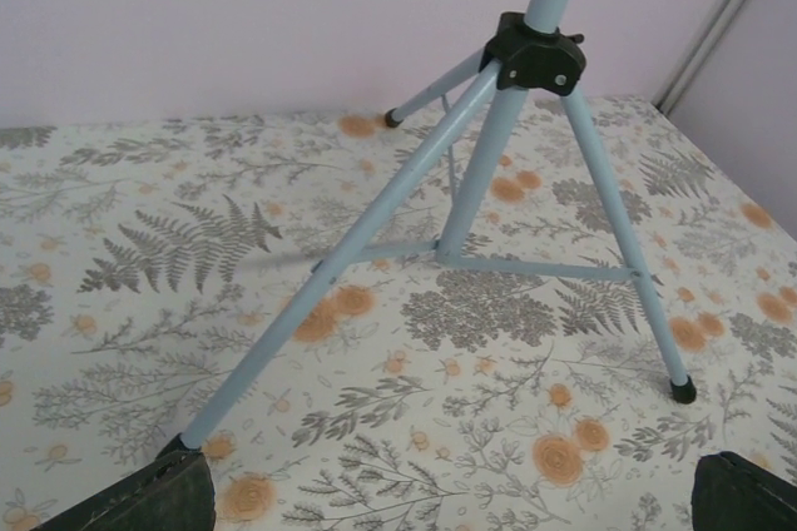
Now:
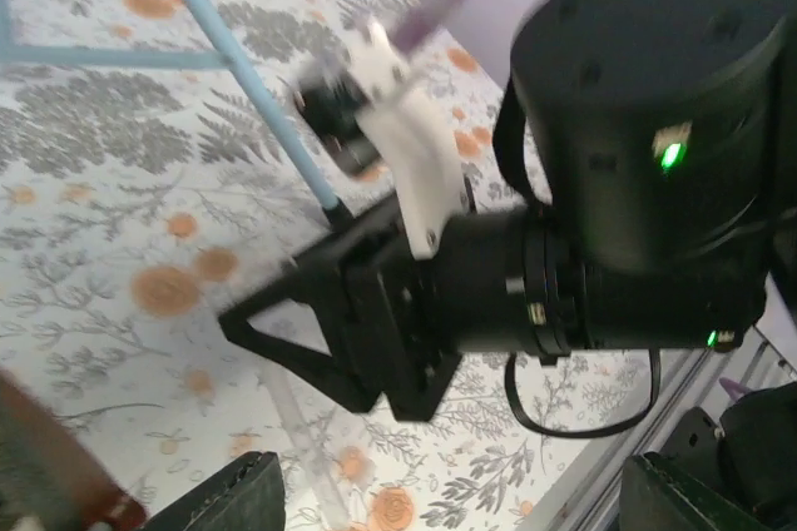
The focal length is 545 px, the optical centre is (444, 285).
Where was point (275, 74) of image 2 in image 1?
[604, 245]
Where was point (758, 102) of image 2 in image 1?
moved
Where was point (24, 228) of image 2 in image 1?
[457, 397]
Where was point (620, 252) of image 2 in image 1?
out of view
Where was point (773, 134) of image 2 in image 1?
moved
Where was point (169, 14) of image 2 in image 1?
[521, 196]
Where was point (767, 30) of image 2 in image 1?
moved
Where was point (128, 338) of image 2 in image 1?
[537, 503]
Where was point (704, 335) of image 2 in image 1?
moved
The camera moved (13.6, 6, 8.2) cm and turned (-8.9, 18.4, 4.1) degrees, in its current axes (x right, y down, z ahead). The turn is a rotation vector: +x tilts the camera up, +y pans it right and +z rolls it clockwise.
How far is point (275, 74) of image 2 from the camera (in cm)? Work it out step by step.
In image 1: (604, 245)
Lens distortion: small
With the camera's turn undone = (604, 245) rotated by (8.9, -18.4, -4.1) degrees = (420, 156)
Disparity in x = 420 − 275 = 145 px
Pixels from centre = 420 − 444 = -24 px
Depth = (focal length × move right − pixels from centre × move ahead) / disparity = (545 × 13.6 − (-24) × 8.2) / 145 = (7412 − (-196.8)) / 145 = 7608.8 / 145 = 52.5 cm
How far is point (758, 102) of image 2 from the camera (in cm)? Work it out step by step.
In image 1: it moved, so can't triangulate
Depth by eye ≈ 11.1 cm
